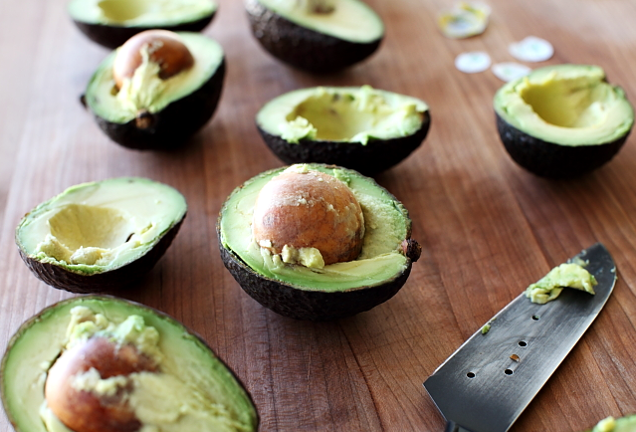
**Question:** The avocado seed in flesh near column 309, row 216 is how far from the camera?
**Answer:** 39.9 centimeters

